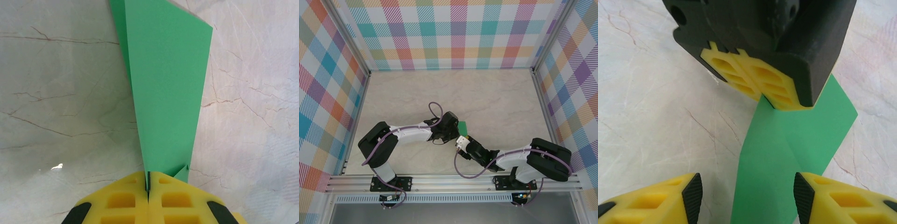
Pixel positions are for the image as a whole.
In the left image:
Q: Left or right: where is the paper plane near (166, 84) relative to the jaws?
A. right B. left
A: A.
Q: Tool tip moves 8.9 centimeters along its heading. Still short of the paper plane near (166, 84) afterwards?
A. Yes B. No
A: B.
